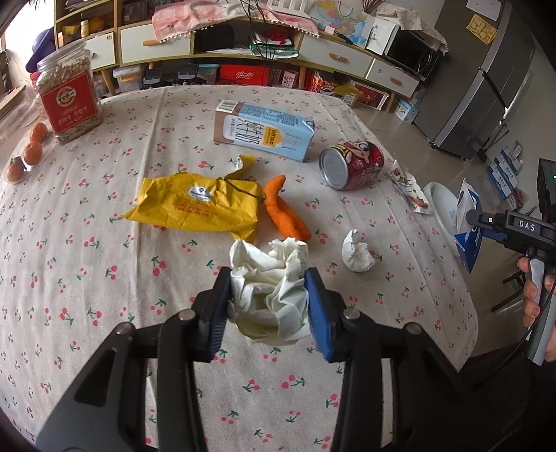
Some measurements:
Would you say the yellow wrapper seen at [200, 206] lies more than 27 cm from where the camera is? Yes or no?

no

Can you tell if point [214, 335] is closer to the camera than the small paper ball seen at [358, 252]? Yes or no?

yes

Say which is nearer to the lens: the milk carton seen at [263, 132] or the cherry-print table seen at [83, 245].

the cherry-print table

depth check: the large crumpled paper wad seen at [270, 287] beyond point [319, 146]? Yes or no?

no

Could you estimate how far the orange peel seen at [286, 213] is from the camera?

~19.8 cm

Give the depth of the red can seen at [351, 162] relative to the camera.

~22.5 cm

